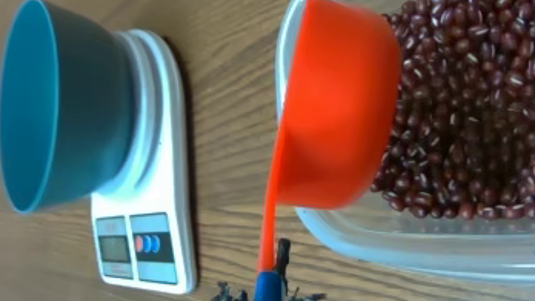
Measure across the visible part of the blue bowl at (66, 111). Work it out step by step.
Physical span: about 13.7 cm
Edges: (66, 11), (66, 201)
Apparent span = 201 - 11 = 190 px
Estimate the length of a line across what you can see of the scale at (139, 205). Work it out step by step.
Physical span: about 21.0 cm
Edges: (129, 31), (146, 289)
Apparent span = sqrt((146 - 129)^2 + (289 - 31)^2) = 259 px
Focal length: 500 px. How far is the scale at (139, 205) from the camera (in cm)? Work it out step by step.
Depth = focal length * physical span / apparent span = 500 * 21.0 / 259 = 40.5 cm
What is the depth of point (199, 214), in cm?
38.2
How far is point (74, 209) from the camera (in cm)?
57.8
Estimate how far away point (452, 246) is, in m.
0.150
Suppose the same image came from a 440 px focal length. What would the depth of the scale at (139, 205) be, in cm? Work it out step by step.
Depth = focal length * physical span / apparent span = 440 * 21.0 / 259 = 35.7 cm
